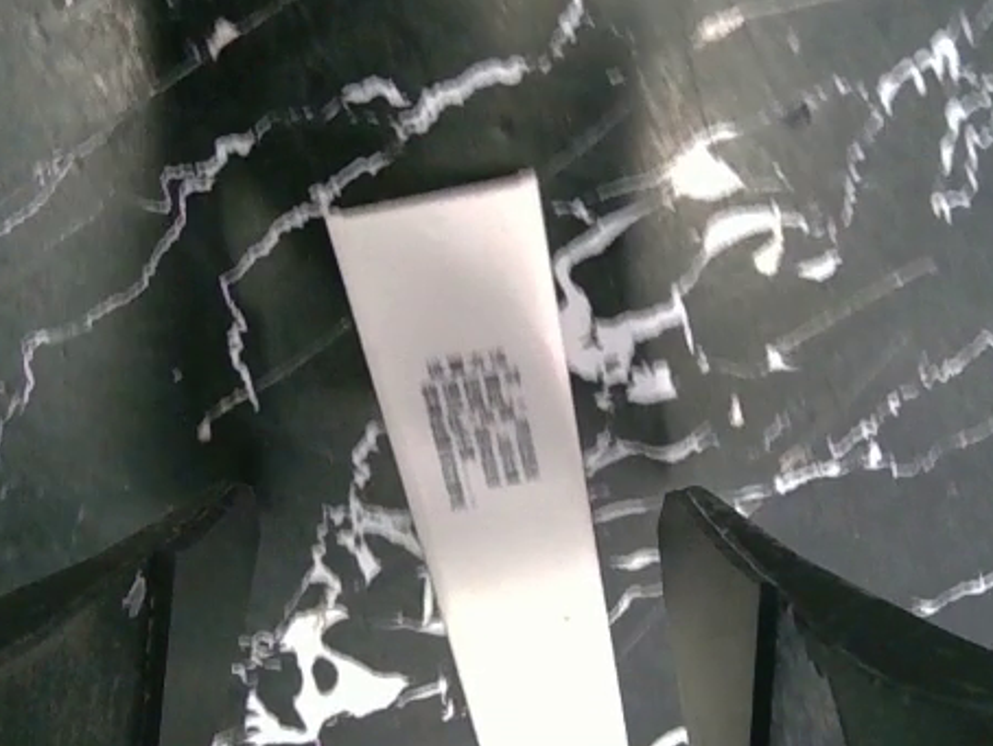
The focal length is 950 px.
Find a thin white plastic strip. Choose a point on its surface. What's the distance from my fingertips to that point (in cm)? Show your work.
Where the fingertips would meet: at (452, 503), depth ≈ 14.9 cm
Thin white plastic strip: at (445, 261), depth ≈ 13.3 cm
Forward = object depth − fingertip depth = 13.3 − 14.9 = -1.6 cm
Right of the fingertips ≈ 0.0 cm
Down from the fingertips ≈ -3.6 cm
Distance = √(forward² + right² + down²) = √((-1.6)² + 0.0² + (-3.6)²) = 3.9 cm
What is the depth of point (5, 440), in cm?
14.5
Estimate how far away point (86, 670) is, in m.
0.09
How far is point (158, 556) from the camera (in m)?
0.11
